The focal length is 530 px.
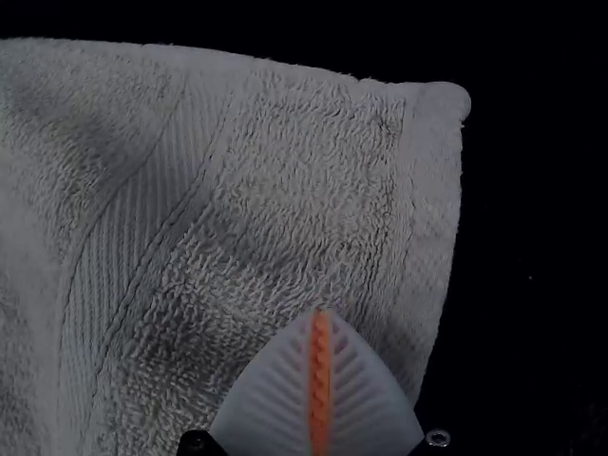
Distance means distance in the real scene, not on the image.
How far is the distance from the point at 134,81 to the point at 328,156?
0.223 ft

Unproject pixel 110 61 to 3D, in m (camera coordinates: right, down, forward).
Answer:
(-0.067, -0.059, 0.156)

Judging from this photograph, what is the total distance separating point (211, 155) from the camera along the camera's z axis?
0.139 metres

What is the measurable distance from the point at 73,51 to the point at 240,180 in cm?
9.0

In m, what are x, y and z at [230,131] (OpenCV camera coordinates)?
(-0.022, -0.029, 0.140)

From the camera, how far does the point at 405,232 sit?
12.6 cm

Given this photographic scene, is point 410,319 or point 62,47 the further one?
point 62,47

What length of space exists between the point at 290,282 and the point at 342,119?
4.5 cm

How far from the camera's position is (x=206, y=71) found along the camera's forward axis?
0.148 meters

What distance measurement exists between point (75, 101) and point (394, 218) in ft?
0.349

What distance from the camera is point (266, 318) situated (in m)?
0.126

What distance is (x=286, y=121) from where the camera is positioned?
13.9 cm

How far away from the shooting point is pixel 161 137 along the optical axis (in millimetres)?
141

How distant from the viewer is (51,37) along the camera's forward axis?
16.9 cm

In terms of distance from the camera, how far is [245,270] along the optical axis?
0.130 m

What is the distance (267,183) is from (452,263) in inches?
2.01

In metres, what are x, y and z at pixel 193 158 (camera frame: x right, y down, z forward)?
(-0.032, -0.022, 0.139)

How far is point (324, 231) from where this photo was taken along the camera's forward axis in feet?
0.426
